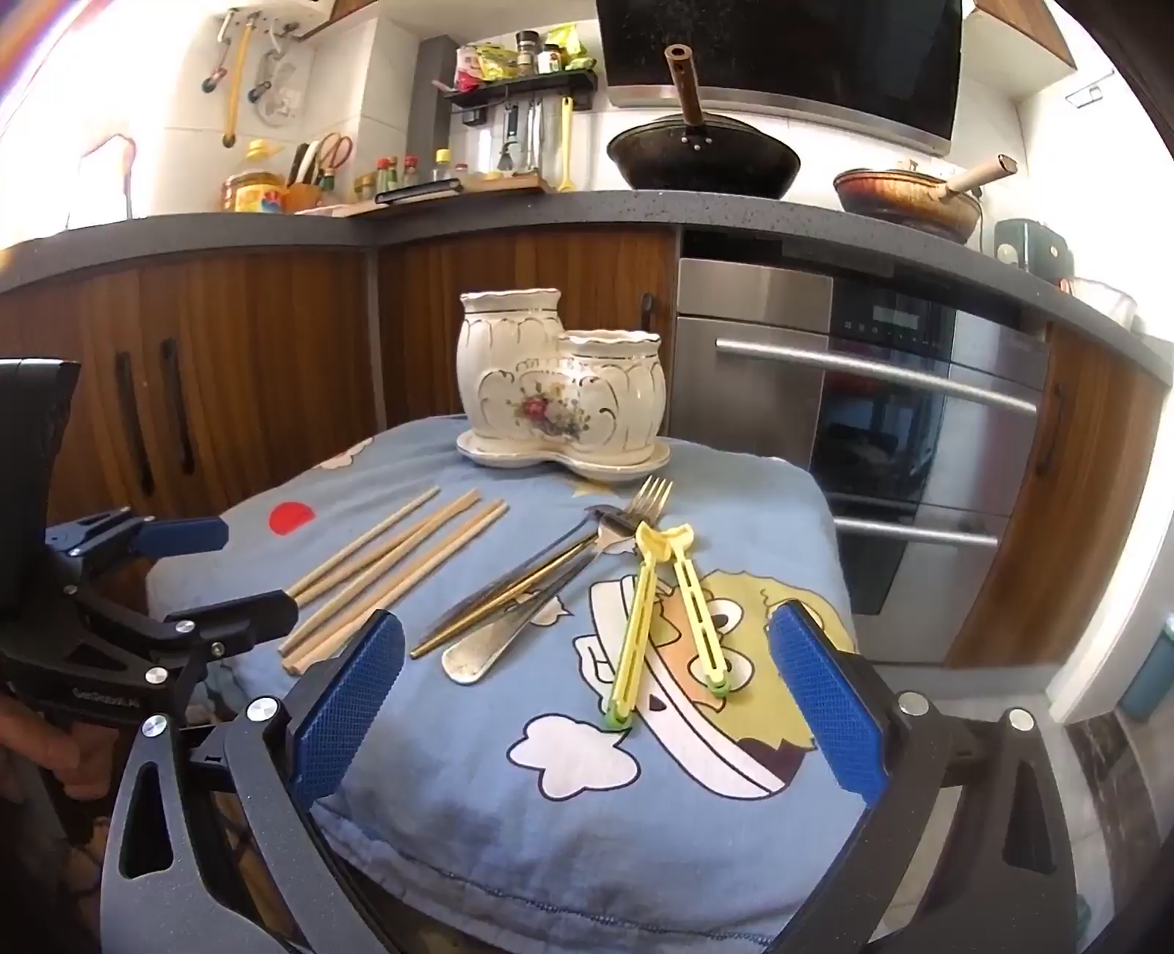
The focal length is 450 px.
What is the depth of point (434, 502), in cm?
32.1
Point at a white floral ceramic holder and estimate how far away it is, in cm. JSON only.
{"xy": [544, 389], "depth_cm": 33.9}
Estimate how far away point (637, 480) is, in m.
0.37
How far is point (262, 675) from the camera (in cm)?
15.4
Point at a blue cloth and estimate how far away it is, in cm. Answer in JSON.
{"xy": [491, 803], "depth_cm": 11.9}
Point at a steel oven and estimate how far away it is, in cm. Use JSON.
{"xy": [907, 402], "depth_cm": 49.1}
